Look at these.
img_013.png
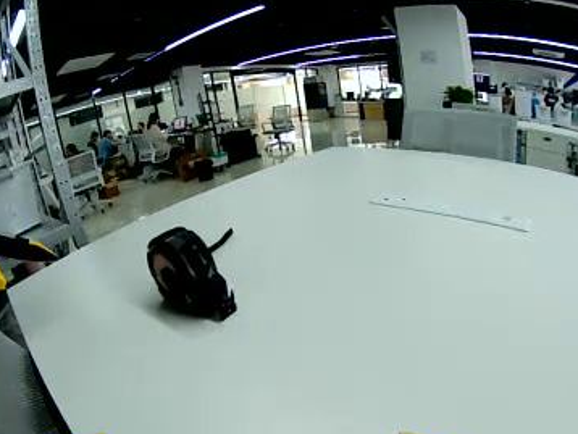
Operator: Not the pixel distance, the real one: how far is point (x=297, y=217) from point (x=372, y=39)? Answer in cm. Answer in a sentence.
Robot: I'd say 581.2 cm.
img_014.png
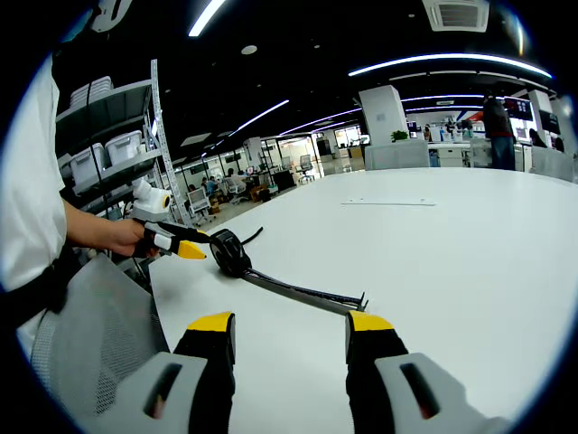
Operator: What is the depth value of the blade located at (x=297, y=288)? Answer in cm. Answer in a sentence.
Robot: It's 25.0 cm away.
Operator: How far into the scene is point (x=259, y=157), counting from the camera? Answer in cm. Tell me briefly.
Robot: 513.9 cm, roughly.
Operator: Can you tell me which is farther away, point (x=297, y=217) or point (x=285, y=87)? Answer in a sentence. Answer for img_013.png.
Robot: Point (x=285, y=87) is further away.
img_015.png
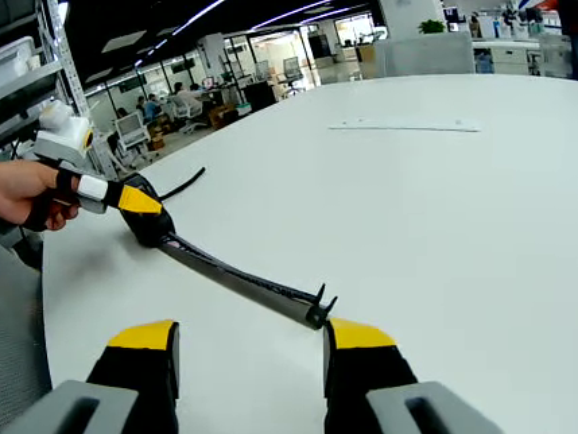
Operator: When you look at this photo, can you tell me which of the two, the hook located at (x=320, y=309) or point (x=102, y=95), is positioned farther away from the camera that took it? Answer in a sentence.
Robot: Point (x=102, y=95) is further.
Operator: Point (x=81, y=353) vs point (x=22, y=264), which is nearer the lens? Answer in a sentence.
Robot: Point (x=81, y=353) is closest.
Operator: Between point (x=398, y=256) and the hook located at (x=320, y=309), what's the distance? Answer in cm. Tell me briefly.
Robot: Just about 7.9 cm.
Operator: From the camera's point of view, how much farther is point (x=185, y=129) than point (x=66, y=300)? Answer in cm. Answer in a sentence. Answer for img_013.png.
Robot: Point (x=185, y=129) is 458.3 cm farther back.
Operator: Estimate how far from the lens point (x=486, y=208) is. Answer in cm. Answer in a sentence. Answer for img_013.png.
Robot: I'd estimate 54.3 cm.
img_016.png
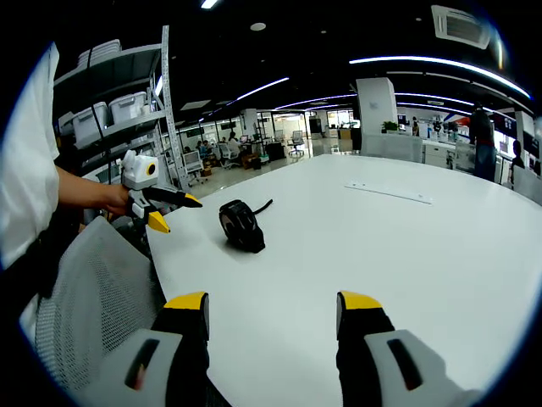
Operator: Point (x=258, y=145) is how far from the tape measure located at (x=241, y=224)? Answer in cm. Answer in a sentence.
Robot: I get 473.3 cm.
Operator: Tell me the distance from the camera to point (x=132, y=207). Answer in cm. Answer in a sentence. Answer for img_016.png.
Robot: It's roughly 28.3 cm from the lens.
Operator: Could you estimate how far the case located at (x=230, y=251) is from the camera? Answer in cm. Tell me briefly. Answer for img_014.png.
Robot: Estimated at 33.2 cm.
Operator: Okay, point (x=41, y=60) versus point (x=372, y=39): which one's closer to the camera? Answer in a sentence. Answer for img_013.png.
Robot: Point (x=41, y=60) is closer.
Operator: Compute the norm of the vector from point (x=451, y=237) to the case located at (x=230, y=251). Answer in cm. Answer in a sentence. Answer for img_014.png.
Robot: The distance is about 40.4 cm.
